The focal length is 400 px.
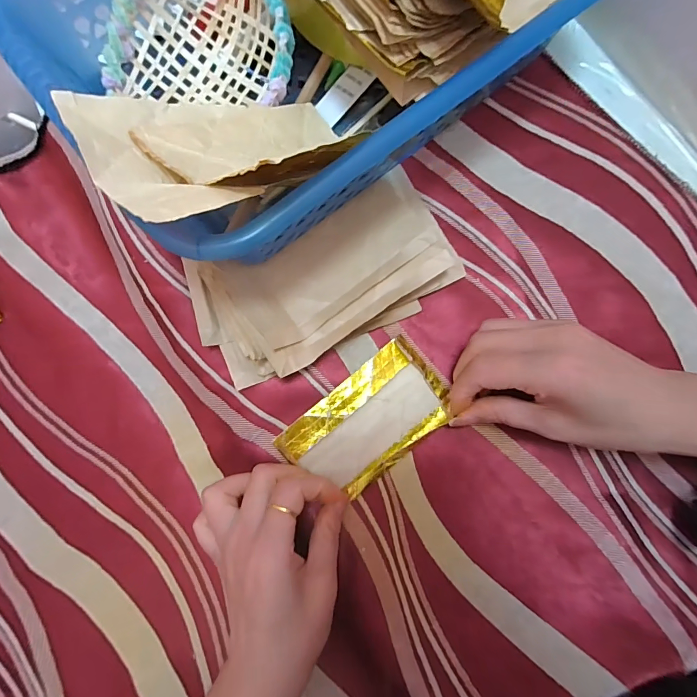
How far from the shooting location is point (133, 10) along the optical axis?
0.265m

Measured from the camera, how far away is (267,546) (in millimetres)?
207

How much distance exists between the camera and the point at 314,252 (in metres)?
0.274

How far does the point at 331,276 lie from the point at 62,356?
0.206 metres

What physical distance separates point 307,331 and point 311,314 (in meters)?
0.012

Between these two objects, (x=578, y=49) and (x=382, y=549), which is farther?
(x=578, y=49)

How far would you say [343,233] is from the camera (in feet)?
0.907

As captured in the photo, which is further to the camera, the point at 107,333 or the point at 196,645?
the point at 107,333

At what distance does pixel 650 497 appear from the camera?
254mm

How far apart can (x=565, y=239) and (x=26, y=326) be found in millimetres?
398

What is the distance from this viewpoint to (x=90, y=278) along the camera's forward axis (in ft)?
1.007

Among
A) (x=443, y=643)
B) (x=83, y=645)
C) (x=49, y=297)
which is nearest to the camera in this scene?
(x=443, y=643)

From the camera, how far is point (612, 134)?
0.290m

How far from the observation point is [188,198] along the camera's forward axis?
17.2cm

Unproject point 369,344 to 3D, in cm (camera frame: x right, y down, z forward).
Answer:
(1.5, -0.3, 27.7)

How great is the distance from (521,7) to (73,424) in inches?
15.46

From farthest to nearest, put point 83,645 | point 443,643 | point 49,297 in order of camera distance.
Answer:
point 49,297 → point 83,645 → point 443,643

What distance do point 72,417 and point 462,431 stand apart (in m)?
0.273

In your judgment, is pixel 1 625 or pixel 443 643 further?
pixel 1 625

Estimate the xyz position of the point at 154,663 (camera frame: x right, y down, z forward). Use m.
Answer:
(-0.124, 0.202, 0.258)

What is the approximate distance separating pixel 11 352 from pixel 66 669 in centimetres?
22.2

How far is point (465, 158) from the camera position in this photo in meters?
0.296

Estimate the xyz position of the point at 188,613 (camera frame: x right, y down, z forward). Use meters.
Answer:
(-0.105, 0.174, 0.263)
